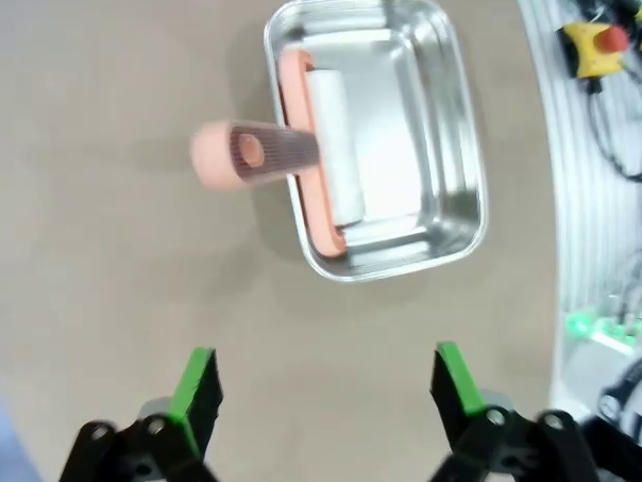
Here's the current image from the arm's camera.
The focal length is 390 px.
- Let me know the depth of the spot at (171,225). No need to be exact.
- Roughly 28 centimetres.
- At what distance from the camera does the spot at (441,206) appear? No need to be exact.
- It's 29 centimetres away.
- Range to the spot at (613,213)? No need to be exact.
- The camera is 50 centimetres from the spot at (613,213).
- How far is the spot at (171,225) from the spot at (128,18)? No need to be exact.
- Somewhere around 17 centimetres.
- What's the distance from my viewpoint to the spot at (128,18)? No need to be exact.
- Around 25 centimetres.
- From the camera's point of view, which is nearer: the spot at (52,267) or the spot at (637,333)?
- The spot at (52,267) is in front.
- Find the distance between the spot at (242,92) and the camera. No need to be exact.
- 27 centimetres from the camera.
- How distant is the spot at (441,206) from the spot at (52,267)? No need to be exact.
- They're about 33 centimetres apart.
